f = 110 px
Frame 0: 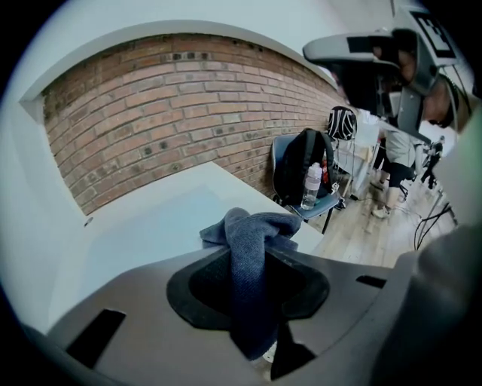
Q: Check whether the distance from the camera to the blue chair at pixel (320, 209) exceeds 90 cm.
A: No
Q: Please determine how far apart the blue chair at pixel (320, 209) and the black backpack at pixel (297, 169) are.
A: 31.2 cm
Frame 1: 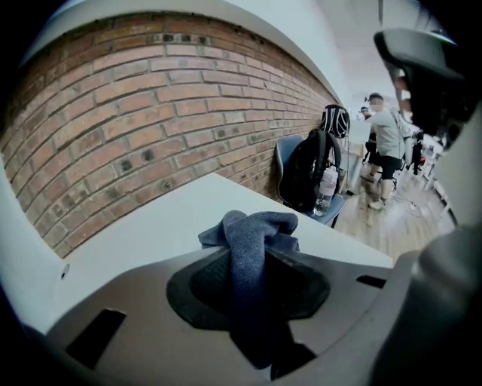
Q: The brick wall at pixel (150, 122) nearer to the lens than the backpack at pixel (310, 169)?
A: Yes
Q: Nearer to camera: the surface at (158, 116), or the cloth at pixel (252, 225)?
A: The cloth at pixel (252, 225)
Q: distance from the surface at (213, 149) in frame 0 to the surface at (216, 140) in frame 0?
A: 5.0 cm
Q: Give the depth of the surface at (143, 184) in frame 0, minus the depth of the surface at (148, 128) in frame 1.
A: 18.9 cm
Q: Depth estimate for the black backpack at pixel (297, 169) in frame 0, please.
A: 65.0 cm
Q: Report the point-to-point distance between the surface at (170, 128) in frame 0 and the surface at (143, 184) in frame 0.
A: 30.4 cm
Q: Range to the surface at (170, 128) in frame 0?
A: 43.2 cm
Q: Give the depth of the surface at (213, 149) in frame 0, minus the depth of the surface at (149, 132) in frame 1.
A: 32.1 cm
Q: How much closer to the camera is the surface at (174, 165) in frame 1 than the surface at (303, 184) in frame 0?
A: 29.1 cm
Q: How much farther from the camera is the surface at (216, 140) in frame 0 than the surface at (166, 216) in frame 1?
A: 31.1 cm
